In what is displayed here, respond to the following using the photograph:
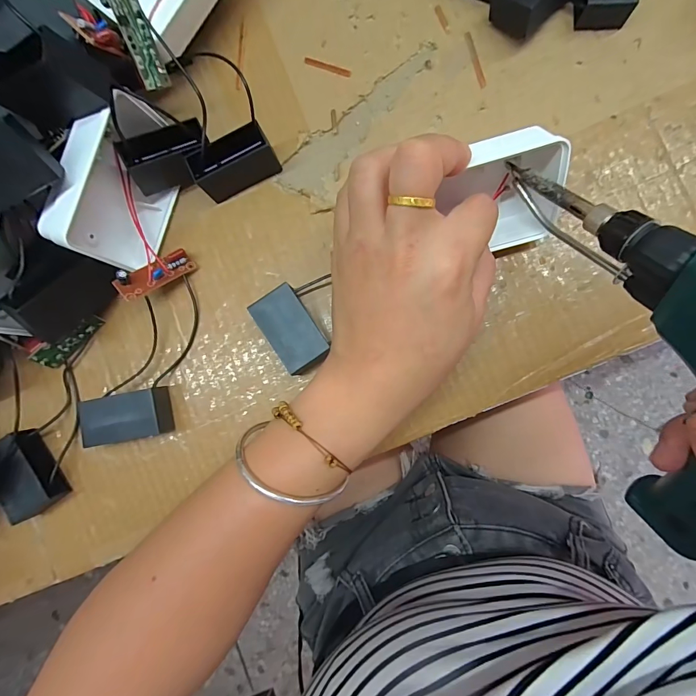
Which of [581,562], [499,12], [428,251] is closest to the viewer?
[428,251]

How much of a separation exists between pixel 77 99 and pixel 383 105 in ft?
0.54

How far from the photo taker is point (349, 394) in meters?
0.18

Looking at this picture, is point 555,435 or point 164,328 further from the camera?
point 555,435

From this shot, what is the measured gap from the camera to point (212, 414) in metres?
0.23

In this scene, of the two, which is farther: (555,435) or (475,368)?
(555,435)

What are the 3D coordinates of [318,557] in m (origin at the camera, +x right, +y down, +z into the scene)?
(-0.030, 0.221, 0.398)

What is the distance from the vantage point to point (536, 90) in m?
0.22

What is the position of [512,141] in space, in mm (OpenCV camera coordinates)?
(81, -101, 180)

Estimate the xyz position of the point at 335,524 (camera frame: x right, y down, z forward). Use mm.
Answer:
(-12, 185, 396)

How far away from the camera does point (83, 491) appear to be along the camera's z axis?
24.6 centimetres

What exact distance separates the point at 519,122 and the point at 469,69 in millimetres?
46

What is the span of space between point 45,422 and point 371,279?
0.23 meters

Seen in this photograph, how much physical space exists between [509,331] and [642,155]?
0.13m

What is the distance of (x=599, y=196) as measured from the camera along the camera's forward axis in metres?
0.22

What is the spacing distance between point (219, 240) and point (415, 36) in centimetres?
18.0

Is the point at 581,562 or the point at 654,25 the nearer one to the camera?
the point at 654,25

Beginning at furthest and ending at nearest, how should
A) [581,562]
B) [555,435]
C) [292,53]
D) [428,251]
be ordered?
[555,435] > [581,562] > [292,53] > [428,251]

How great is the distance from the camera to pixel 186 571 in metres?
0.17

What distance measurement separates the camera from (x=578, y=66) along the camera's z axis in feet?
0.73

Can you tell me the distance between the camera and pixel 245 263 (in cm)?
24.0

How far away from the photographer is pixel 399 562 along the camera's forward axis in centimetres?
33.7

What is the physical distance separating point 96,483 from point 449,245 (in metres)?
0.26
